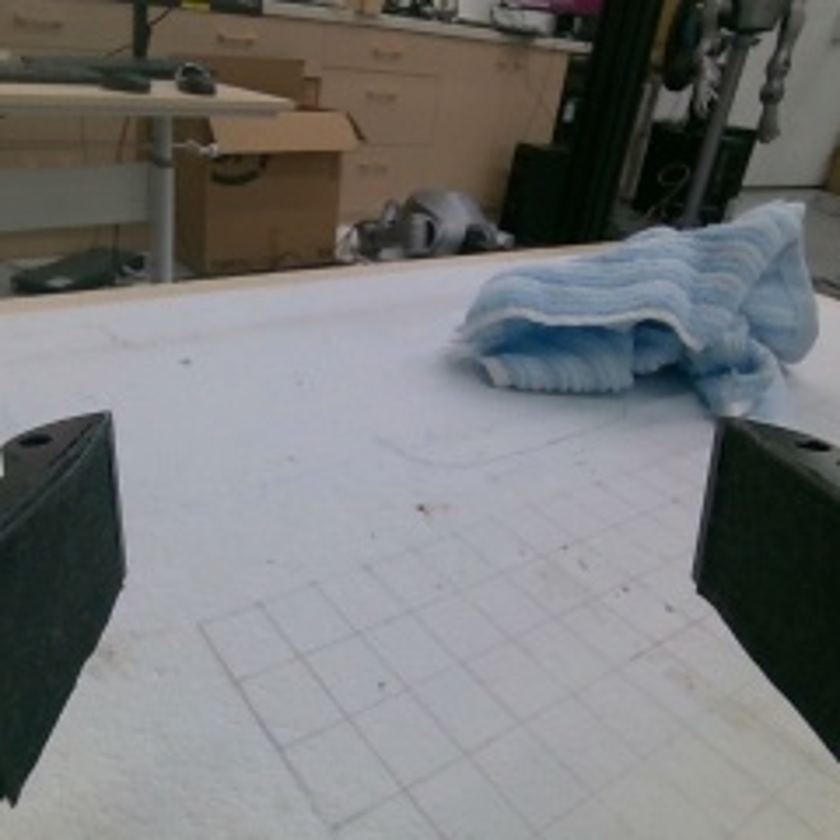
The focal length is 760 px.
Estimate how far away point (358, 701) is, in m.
0.20
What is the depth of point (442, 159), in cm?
313.2
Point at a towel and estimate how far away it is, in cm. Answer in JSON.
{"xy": [694, 299], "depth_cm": 38.9}
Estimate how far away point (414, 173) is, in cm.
309.4
